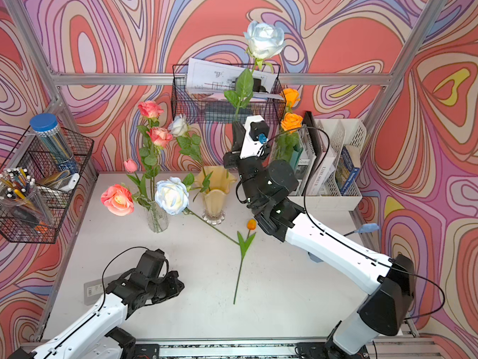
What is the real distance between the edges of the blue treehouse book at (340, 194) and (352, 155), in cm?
16.0
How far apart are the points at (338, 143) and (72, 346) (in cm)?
108.4
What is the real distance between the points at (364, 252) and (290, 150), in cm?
48.1
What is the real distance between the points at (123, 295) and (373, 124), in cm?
109.2
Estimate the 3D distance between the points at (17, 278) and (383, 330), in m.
0.93
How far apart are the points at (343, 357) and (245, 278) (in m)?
0.35
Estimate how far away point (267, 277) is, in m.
0.91
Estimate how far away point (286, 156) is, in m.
0.90
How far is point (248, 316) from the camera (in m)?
0.83
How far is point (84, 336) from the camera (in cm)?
47.9
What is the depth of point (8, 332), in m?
0.73
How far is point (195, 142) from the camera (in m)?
0.85
